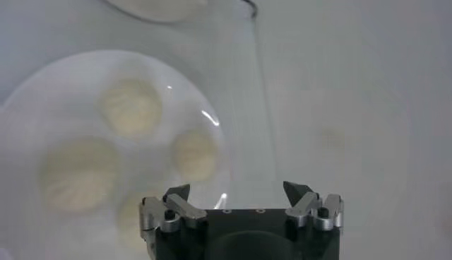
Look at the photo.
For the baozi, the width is 8.7 centimetres.
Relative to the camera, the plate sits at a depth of 25.3 centimetres.
